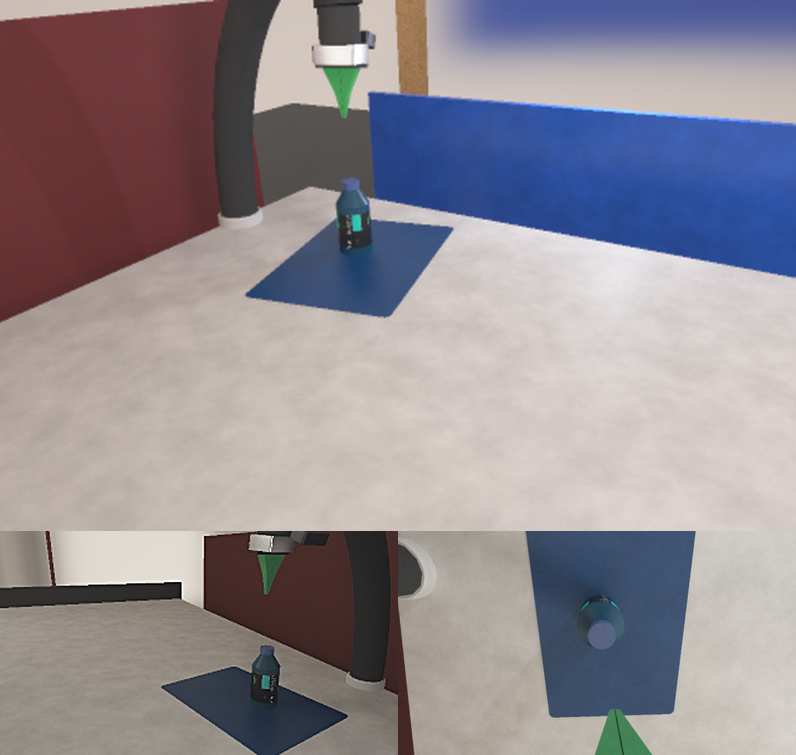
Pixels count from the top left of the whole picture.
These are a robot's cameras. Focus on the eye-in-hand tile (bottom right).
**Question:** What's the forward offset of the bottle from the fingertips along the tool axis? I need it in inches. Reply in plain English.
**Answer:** About 5.0 in.

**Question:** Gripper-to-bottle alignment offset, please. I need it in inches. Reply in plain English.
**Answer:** Go 0.2 in left and 1.4 in up.

